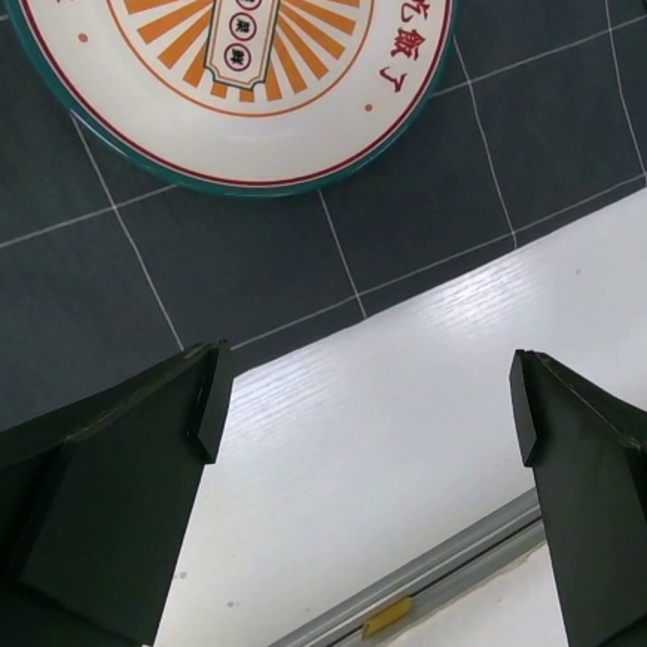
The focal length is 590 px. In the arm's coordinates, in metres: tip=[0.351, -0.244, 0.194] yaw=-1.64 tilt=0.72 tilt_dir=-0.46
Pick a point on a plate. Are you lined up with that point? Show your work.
Plate: at (228, 52)
Where the gripper would land if lowered vertically: (277, 255)
Error right in the picture ≈ -0.020 m
Error up in the picture ≈ 0.099 m
Picture right, in the arm's axes = (cos(yaw), sin(yaw)) = (cos(-1.64), sin(-1.64)) = (-0.069, -0.998)
Picture up, in the arm's axes = (-sin(yaw), cos(yaw)) = (0.998, -0.069)
Move = error right × picture right + error up × picture up = -0.020 × (-0.069, -0.998) + 0.099 × (0.998, -0.069) = (0.100, 0.013) m
Target = tip + move = (0.351, -0.244) + (0.100, 0.013) = (0.451, -0.231) m
Length of the move = √(0.100² + 0.013²) = 0.101 m
Lined up (within 0.02 m)? 0.101 ≥ 0.02, so no
